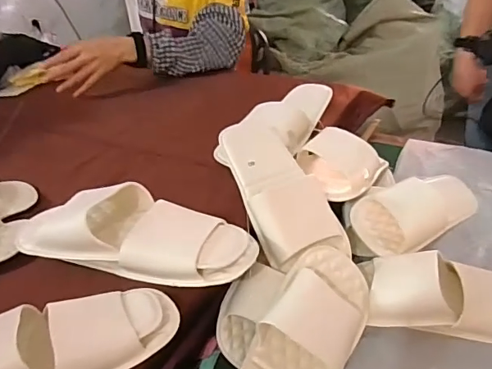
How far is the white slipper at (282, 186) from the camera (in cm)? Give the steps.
Edges: (220, 133), (349, 256)
Real size across the line of sight ≈ 24.3 cm
Size in pixels = sqrt((349 - 220)^2 + (256 - 133)^2) = 178 px
Focal length ≈ 460 px
Depth = focal length * real size / size in pixels = 460 * 24.3 / 178 = 62.8 cm
